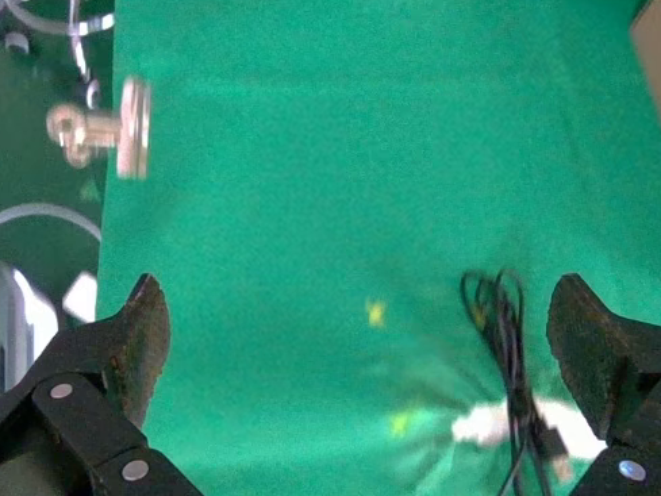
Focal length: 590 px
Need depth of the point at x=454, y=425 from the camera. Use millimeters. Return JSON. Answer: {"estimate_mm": 353}
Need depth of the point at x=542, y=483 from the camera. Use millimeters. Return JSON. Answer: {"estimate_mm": 344}
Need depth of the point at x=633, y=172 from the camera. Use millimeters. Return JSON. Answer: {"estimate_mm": 427}
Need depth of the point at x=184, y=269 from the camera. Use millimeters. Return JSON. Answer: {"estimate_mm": 374}
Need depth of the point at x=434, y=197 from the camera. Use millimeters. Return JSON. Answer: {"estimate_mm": 406}
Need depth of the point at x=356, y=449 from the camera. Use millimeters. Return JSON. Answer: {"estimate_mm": 343}
